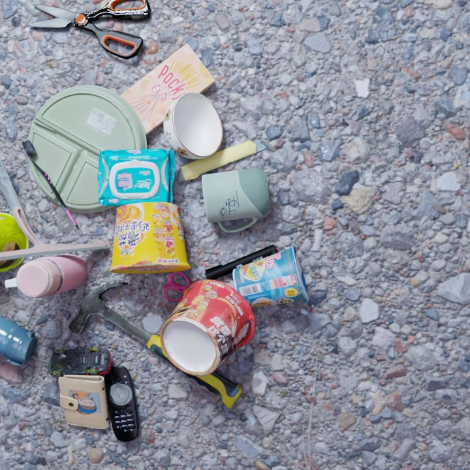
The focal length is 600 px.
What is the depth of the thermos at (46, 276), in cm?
101.2
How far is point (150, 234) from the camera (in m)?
0.966
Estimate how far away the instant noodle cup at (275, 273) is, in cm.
100.8
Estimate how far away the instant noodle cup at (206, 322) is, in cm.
98.6
